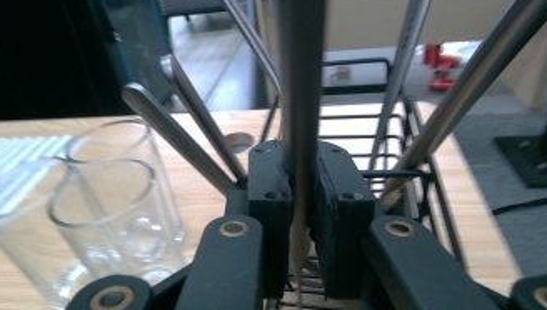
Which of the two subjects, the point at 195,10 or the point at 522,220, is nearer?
the point at 522,220

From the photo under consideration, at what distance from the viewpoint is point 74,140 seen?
0.893 feet

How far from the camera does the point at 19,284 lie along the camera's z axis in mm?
305

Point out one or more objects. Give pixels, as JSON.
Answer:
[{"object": "utensil handle", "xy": [301, 59]}]

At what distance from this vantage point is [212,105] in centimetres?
204.8

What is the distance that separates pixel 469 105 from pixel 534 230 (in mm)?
1234

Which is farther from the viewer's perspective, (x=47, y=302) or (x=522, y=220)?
(x=522, y=220)

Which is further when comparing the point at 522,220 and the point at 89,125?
the point at 522,220

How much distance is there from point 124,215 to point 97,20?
4.737ft

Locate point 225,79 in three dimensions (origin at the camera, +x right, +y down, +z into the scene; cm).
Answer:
(-31.0, -49.4, 234.4)

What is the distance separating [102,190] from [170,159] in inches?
7.58

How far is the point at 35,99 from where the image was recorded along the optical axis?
4.802 feet

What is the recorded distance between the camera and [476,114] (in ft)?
5.387

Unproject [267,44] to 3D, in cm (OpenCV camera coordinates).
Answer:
(-2.7, -49.5, 160.9)

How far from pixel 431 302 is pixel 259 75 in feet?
5.721

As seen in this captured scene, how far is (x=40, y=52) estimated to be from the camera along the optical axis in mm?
1339

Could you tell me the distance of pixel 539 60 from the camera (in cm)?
154.6

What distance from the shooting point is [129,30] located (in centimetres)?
167.9
